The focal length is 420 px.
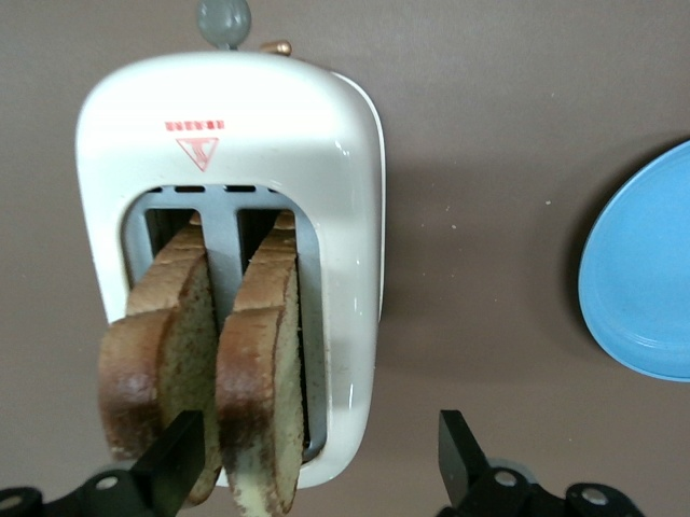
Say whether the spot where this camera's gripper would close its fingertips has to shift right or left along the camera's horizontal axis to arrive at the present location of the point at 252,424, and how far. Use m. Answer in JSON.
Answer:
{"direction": "left", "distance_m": 0.019}

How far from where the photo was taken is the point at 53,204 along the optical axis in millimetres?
354

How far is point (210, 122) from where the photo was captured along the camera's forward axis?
0.160 metres

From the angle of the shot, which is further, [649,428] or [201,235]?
[649,428]

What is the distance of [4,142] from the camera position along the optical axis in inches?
13.34

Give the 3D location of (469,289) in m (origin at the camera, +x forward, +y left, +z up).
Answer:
(0.348, -0.101, -0.022)

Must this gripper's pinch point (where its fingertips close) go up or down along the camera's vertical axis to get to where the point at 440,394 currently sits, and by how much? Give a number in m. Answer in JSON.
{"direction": "down", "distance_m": 0.060}

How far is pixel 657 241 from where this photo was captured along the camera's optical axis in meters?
0.315

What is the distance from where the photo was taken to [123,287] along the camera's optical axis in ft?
0.626

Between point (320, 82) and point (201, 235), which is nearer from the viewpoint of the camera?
point (320, 82)

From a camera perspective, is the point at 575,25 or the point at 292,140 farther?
the point at 575,25

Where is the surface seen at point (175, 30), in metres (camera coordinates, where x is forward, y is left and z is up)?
(0.299, 0.125, 0.168)

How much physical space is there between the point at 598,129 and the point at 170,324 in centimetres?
30.9

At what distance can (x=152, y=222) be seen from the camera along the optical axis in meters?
0.186

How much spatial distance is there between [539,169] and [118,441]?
0.308 metres

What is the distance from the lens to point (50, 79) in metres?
0.318

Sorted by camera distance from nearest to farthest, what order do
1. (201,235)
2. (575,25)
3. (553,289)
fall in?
(201,235) → (575,25) → (553,289)

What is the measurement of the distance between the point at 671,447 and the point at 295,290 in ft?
1.361

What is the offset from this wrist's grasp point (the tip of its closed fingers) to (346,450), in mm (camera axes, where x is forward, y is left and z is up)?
(52, -9, -35)

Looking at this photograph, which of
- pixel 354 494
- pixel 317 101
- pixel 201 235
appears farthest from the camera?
pixel 354 494

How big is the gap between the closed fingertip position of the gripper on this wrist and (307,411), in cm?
5.4

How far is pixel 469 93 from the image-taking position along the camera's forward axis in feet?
0.975

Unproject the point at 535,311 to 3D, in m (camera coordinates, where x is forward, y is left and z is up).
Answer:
(0.350, -0.157, -0.041)

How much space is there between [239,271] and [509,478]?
5.20 inches

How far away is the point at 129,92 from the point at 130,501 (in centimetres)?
14.2

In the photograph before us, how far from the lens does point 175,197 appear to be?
177 millimetres

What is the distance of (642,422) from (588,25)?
1.114ft
